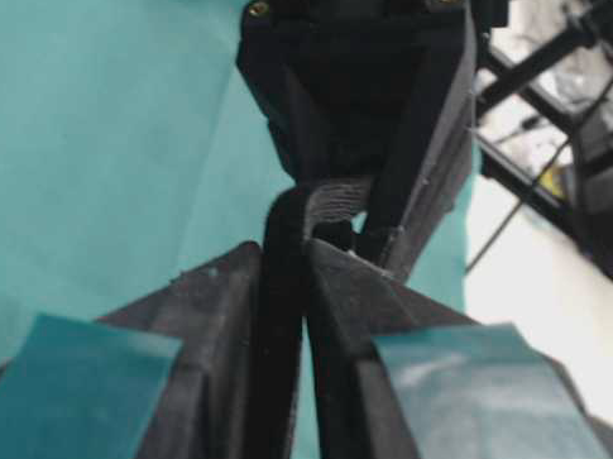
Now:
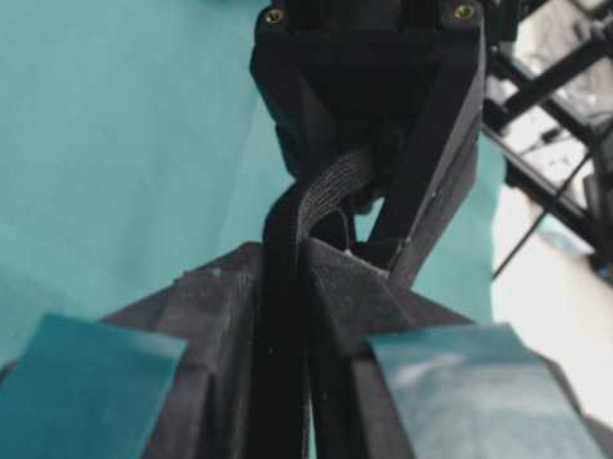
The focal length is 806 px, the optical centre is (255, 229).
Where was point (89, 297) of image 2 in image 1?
[44, 304]
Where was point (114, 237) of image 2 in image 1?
[72, 241]
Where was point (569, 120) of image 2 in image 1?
[548, 108]
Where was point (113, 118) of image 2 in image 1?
[73, 119]
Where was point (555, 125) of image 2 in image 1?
[534, 113]
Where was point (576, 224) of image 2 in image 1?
[553, 214]
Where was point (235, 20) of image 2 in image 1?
[203, 15]
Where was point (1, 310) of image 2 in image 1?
out of view
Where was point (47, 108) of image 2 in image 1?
[4, 110]
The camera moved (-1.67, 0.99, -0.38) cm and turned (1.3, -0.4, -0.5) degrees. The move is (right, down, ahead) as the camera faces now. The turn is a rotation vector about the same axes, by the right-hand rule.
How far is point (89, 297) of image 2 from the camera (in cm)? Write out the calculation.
Same point in image 1: (44, 304)
Lens distortion: small
With the camera's turn undone = (44, 304) rotated by (-1.3, 0.4, 0.5) degrees = (49, 321)
Shift in x = 49 - 89 = -40 px
Pixels from centre = 49 - 255 = -206 px
Depth = (focal length · move right - pixels from centre · move ahead) / shift = (806 · (-1.67) - (-206) · (-0.38)) / (-40) = (-1346.02 - 78.28) / (-40) = -1424.3 / (-40) = 35.6 cm
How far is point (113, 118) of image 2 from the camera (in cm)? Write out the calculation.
Same point in image 1: (73, 119)
Lens distortion: small
With the camera's turn undone = (73, 119) rotated by (-1.3, 0.4, 0.5) degrees = (80, 136)
Shift in x = 80 - 113 = -33 px
Pixels from centre = 80 - 255 = -175 px
Depth = (focal length · move right - pixels from centre · move ahead) / shift = (806 · (-1.67) - (-175) · (-0.38)) / (-33) = (-1346.02 - 66.5) / (-33) = -1412.52 / (-33) = 42.8 cm
